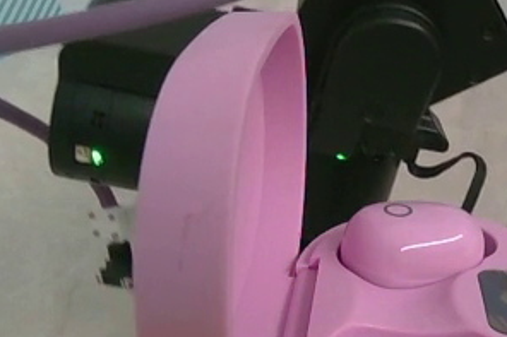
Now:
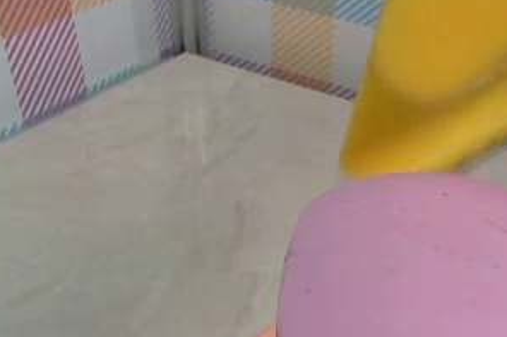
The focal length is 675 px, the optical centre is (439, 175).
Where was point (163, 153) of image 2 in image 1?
hidden
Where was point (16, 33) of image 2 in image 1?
out of view
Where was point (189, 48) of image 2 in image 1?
out of view
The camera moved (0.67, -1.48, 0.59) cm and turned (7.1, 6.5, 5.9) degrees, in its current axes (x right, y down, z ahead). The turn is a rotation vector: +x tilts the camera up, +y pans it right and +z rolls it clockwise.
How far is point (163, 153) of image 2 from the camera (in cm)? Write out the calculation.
In image 1: hidden, so can't triangulate
Depth ≈ 66.0 cm
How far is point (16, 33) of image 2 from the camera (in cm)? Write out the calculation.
In image 1: out of view, so can't triangulate
Depth ≈ 66.4 cm
